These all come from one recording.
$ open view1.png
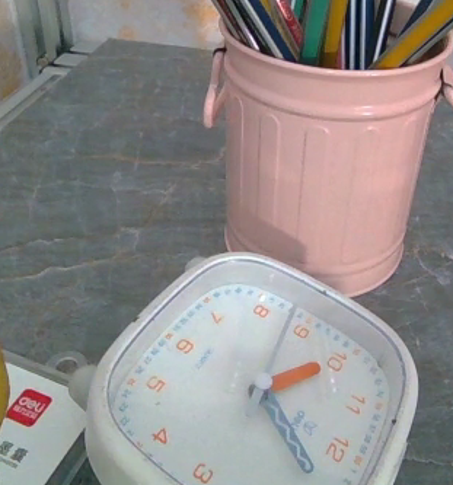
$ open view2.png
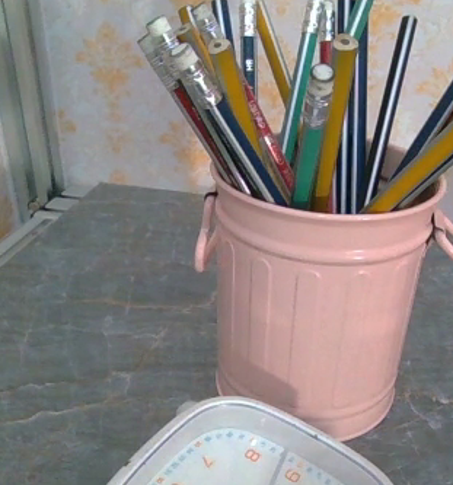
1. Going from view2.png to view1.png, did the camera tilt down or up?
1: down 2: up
1
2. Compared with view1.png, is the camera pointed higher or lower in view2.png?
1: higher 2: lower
1
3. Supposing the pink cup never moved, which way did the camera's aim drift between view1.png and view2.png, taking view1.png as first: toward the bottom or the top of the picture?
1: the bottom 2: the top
2
